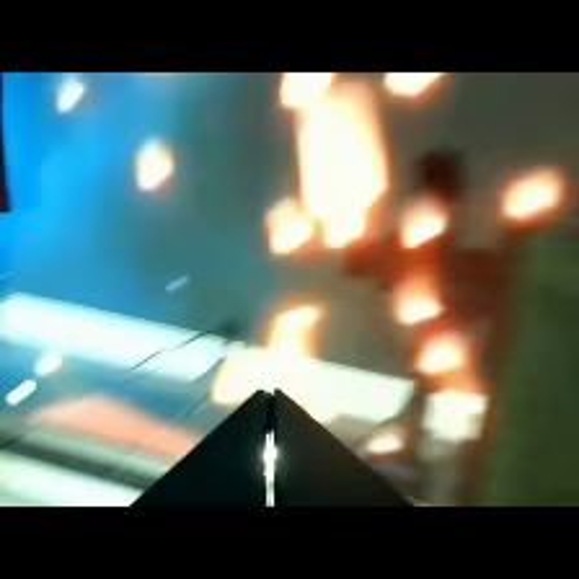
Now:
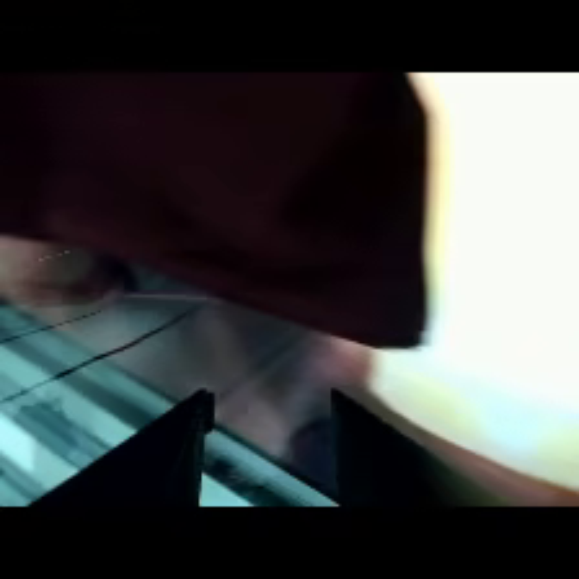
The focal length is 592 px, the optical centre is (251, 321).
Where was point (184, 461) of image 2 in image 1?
on the gripper
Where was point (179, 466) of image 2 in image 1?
on the gripper
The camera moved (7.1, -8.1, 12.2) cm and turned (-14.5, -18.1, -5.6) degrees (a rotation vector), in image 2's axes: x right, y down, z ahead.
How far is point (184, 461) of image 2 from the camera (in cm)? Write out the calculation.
Same point in image 1: it moves with the camera, so can't triangulate
Depth by eye: about 16.0 cm
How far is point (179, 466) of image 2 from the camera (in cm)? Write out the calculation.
Same point in image 1: it moves with the camera, so can't triangulate
Depth by eye: about 15.5 cm
